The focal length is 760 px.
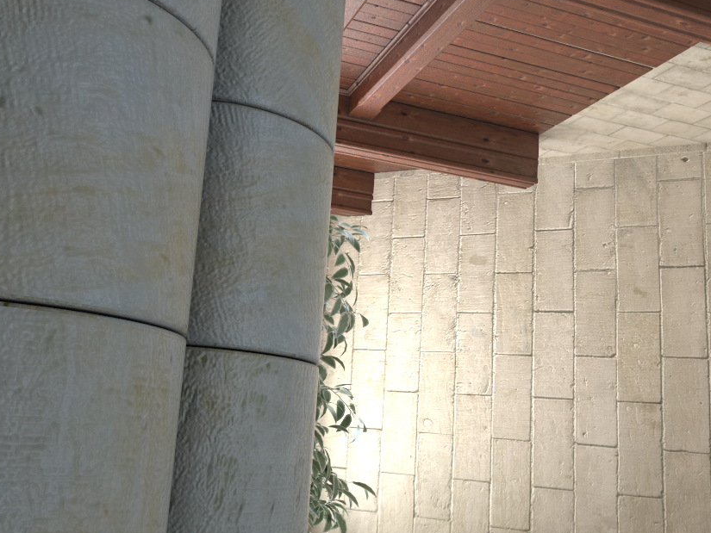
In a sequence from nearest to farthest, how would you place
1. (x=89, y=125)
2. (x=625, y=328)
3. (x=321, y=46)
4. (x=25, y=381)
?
(x=25, y=381) < (x=89, y=125) < (x=321, y=46) < (x=625, y=328)

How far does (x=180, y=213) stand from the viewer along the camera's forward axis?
57 cm

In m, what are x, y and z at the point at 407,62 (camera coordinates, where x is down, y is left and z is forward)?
(-1.20, -0.30, 4.55)

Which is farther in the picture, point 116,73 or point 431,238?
point 431,238

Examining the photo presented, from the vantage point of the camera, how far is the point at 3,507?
1.47 ft

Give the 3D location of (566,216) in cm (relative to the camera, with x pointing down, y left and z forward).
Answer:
(-40, -170, 622)

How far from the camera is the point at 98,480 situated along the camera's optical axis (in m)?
0.49

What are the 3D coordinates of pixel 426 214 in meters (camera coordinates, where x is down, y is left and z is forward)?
(-0.45, -0.62, 6.72)

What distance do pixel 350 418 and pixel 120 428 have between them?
5.64ft

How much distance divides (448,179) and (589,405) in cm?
224

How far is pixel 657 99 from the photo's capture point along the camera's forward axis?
17.2 ft

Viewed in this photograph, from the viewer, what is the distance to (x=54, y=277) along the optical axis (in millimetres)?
483

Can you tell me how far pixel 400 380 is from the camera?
647 centimetres

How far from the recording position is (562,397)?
591 cm

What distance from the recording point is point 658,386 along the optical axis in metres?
5.66

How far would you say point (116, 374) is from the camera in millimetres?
504

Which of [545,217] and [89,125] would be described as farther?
[545,217]

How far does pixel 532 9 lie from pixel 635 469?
3.37 meters

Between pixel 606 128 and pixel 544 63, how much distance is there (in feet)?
3.89

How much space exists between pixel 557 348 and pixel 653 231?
1156 mm

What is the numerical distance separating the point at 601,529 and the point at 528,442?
0.81m

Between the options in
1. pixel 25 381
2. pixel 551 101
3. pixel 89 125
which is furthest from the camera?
pixel 551 101

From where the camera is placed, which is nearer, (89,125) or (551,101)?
(89,125)
